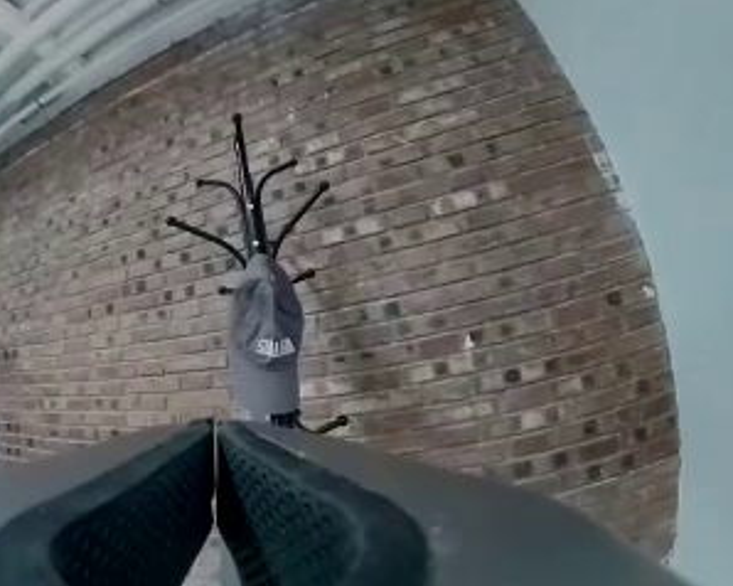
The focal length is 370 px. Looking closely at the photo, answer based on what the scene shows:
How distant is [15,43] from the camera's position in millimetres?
794

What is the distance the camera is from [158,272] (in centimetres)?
113.0

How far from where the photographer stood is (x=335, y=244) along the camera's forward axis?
1.08 metres

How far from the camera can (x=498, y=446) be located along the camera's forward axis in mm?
1005

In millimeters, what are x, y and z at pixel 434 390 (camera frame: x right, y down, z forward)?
(182, 252, 1031)

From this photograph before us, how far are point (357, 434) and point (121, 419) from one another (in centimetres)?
81.5

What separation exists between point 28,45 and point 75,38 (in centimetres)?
20.5

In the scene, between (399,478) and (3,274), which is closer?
(399,478)

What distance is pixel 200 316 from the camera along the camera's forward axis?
1103 mm

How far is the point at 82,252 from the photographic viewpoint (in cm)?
117.0

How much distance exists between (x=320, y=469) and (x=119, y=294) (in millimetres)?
1356

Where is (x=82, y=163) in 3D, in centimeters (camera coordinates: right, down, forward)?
(-120.3, -55.7, 121.3)

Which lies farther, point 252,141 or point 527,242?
point 252,141

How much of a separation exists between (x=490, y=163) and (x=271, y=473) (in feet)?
3.66

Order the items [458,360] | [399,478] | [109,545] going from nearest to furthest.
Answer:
[109,545] → [399,478] → [458,360]

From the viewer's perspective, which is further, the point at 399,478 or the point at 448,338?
the point at 448,338

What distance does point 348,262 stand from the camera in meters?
1.08

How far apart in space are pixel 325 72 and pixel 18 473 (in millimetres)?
1333

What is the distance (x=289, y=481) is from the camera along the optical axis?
0.287 feet

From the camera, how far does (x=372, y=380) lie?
3.433ft

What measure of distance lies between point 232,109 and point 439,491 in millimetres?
1358

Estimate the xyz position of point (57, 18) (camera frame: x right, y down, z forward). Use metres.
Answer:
(-1.059, -1.037, 0.804)

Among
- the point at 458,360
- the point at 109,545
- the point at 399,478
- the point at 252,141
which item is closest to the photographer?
the point at 109,545
